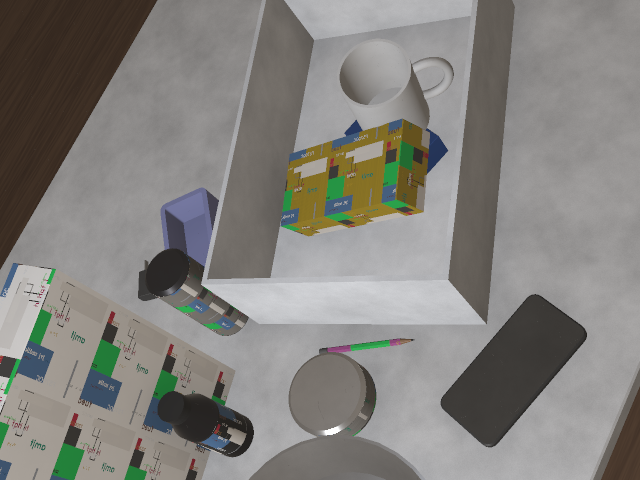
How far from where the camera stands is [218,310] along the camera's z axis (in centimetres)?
97.8

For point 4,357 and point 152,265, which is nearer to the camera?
point 4,357

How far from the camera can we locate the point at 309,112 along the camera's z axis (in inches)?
43.64

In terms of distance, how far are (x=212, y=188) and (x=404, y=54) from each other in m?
0.339

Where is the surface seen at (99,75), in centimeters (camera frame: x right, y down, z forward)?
(-65.9, -49.1, 274.5)

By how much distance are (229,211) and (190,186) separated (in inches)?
7.87

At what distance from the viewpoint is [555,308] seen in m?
0.869

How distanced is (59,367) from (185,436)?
16.8 cm

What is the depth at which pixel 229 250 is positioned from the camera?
3.152ft

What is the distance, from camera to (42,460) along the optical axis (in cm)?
77.2

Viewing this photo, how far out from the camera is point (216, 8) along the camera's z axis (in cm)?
126.2

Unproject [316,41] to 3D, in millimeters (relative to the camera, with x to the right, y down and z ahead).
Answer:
(-4, -249, 1151)

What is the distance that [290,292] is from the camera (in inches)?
35.50

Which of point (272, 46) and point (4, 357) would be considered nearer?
point (4, 357)

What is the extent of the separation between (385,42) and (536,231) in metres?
0.241

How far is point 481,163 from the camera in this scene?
0.905 metres
